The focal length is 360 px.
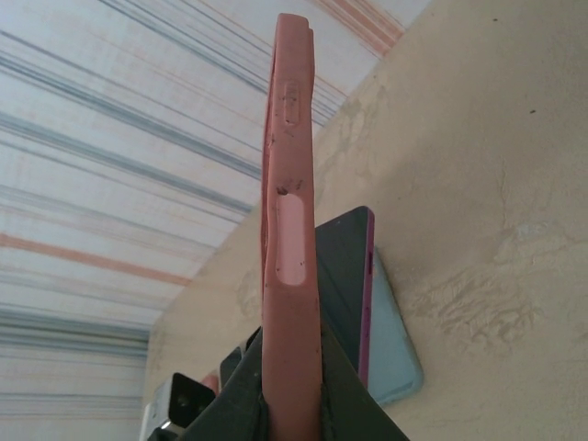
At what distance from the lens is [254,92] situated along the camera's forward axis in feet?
1.58

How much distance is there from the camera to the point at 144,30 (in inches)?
15.99

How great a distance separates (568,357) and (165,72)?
1.567ft

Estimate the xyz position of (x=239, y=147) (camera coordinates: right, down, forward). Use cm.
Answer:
(-7.9, -10.7, 54.7)

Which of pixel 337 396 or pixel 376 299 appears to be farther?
pixel 376 299

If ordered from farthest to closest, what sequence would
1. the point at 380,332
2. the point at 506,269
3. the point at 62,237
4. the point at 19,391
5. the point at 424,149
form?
the point at 19,391
the point at 62,237
the point at 424,149
the point at 380,332
the point at 506,269

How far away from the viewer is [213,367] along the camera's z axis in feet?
1.94

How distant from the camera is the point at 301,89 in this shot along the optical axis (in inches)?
3.87

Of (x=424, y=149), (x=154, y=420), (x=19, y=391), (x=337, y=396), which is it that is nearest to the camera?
(x=337, y=396)

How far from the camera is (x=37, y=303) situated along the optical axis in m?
0.79

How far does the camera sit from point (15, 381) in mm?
765

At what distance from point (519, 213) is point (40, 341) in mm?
983

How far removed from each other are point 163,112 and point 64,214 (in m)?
0.28

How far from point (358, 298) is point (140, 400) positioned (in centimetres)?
88.4

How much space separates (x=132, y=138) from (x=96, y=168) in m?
0.09

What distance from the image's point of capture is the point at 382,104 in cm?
43.8

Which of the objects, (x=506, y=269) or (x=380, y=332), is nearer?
(x=506, y=269)

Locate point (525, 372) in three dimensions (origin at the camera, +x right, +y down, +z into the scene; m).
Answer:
(0.154, 0.102, 0.236)

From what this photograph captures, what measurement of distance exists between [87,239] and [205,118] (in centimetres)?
34.6

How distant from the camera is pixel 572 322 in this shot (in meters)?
0.22

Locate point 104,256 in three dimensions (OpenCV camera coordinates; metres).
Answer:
(-0.366, 0.075, 0.703)

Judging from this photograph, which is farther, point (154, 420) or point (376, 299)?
point (376, 299)

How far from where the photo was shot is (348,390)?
0.06 metres
